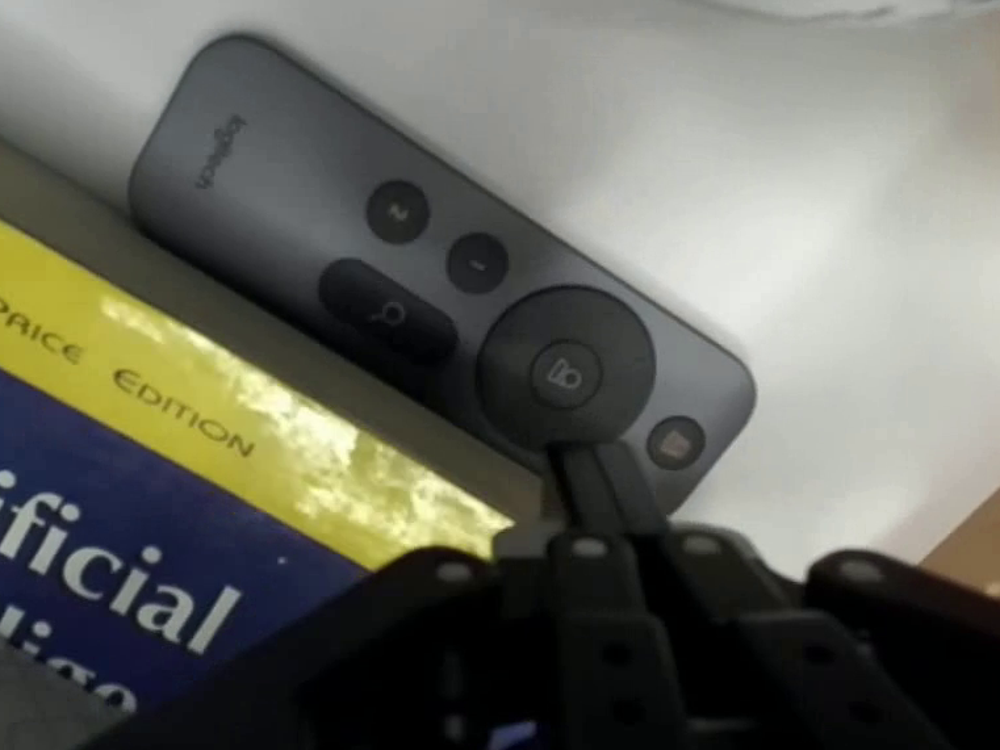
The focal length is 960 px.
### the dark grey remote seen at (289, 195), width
45 mm

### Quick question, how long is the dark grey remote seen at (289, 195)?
140 mm

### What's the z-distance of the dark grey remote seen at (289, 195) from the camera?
197 mm

